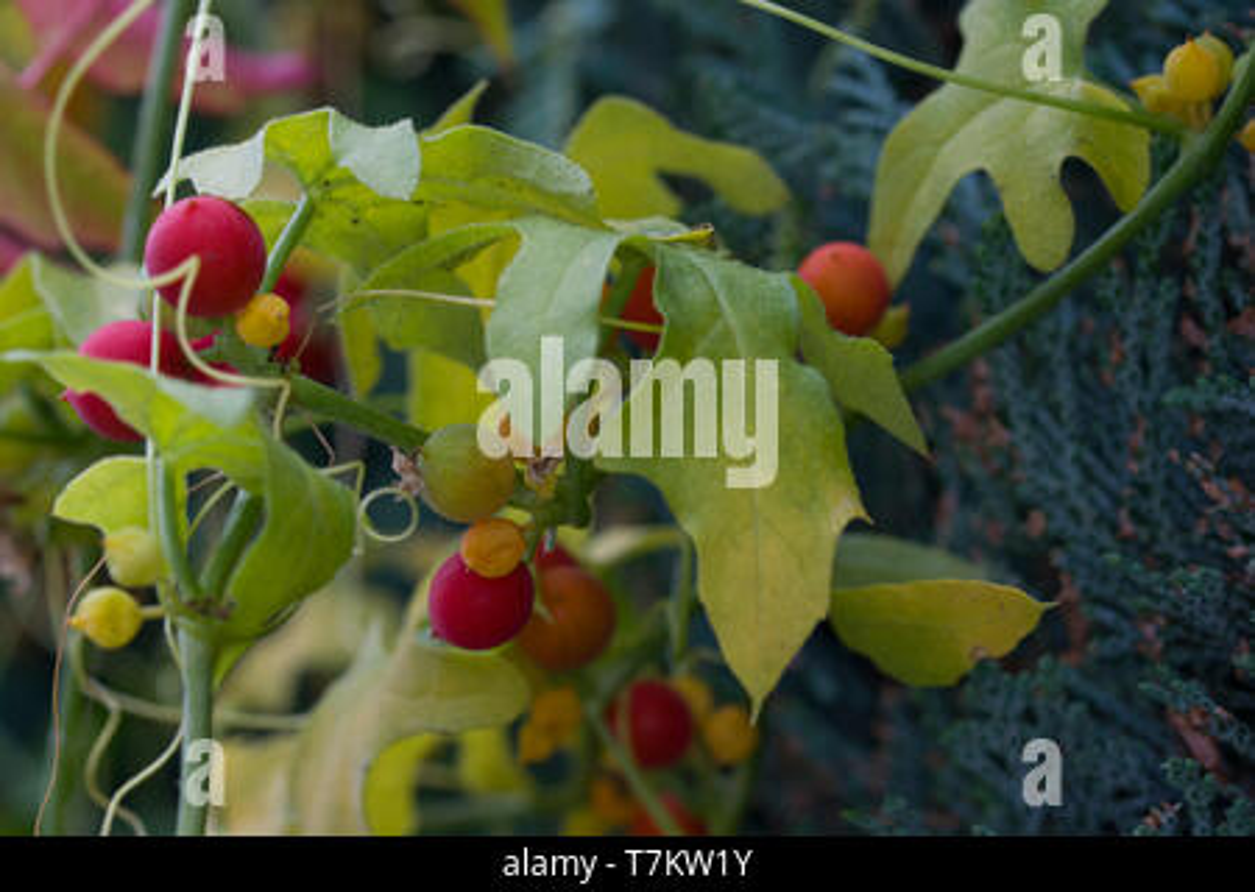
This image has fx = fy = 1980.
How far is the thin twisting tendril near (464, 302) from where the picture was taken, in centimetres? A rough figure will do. About 14 cm
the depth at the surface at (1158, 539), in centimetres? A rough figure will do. About 15 cm
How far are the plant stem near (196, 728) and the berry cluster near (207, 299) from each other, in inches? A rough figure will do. About 1 in
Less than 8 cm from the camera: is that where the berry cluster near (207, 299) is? Nope
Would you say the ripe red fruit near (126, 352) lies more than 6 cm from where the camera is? Yep
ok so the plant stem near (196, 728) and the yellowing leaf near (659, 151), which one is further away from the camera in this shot The yellowing leaf
